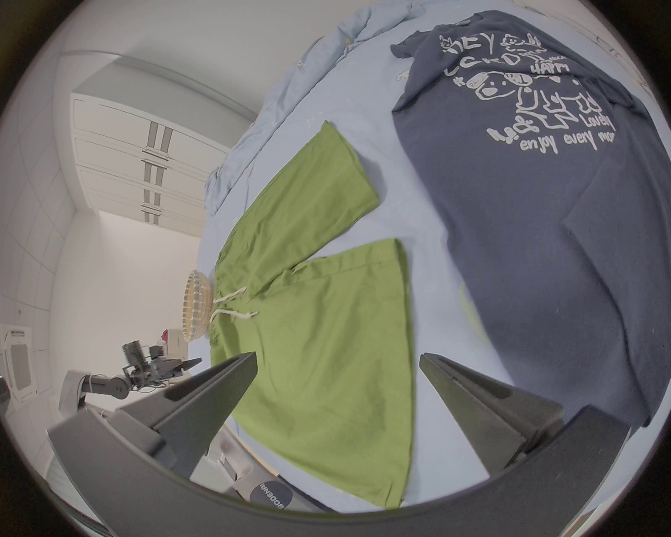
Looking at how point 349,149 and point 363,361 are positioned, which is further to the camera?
point 349,149

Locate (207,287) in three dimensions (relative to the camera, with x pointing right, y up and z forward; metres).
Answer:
(-0.443, -0.066, 0.545)

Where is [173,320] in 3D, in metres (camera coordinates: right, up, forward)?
(-2.658, -0.856, 2.302)

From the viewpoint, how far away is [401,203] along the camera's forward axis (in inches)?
6.36

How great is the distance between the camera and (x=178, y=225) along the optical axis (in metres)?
1.752

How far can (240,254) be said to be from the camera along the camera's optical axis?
1.222 ft

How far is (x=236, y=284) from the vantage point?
373 millimetres

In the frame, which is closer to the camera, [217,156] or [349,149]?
[349,149]

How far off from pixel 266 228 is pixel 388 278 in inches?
10.53

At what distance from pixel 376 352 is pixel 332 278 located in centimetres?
9.0

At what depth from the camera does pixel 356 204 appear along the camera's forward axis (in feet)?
0.603

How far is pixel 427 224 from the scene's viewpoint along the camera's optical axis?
0.141 metres

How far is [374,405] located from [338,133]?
0.364 m

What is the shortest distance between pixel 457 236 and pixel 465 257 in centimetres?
1.7

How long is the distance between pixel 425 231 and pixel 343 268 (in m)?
0.088

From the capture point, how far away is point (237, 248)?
1.319ft

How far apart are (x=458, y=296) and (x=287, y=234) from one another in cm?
20.4

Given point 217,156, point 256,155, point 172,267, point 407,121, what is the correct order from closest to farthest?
1. point 407,121
2. point 256,155
3. point 217,156
4. point 172,267

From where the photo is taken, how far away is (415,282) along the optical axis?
140 millimetres

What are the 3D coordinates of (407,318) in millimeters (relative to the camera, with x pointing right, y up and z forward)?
(59, -40, 137)

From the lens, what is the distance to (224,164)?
2.842 feet

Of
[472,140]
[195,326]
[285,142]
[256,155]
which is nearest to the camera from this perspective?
[472,140]

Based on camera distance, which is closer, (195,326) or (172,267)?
(195,326)
